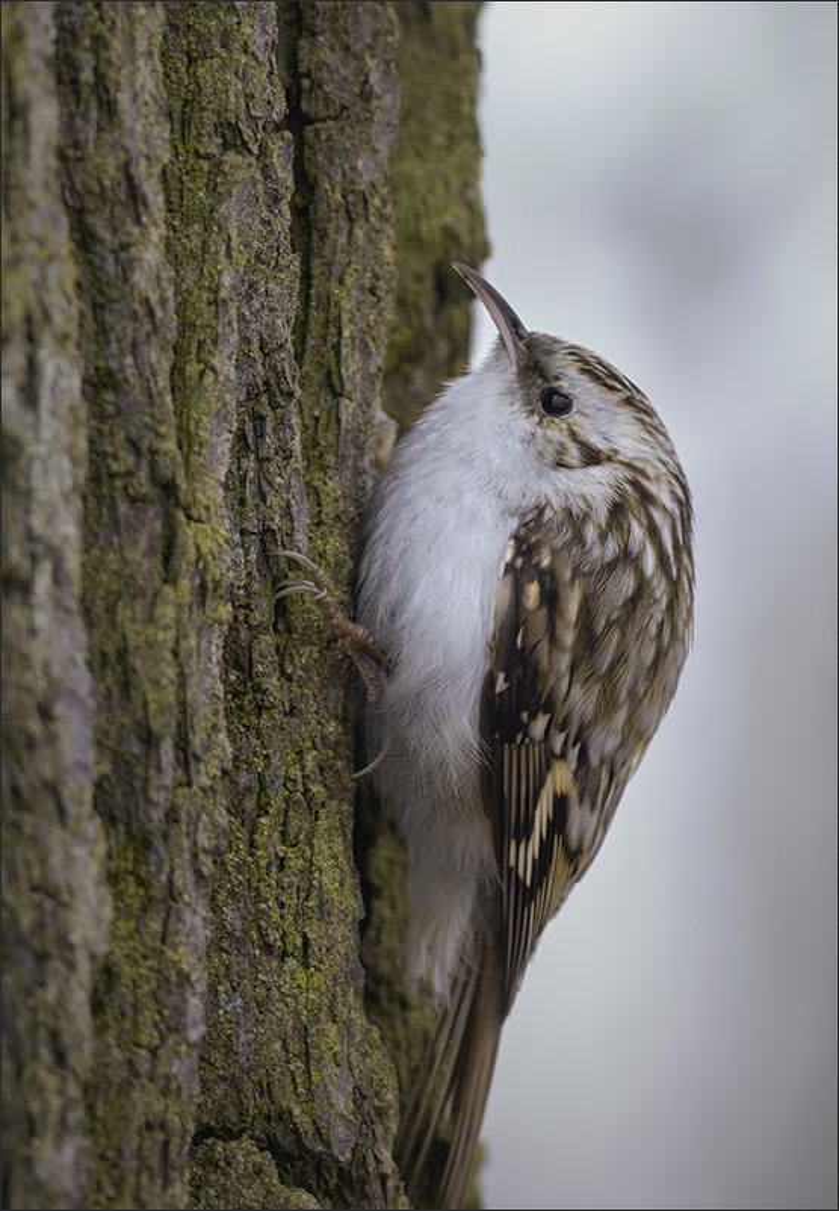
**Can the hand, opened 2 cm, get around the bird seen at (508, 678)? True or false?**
False

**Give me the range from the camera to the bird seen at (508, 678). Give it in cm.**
23.5 cm

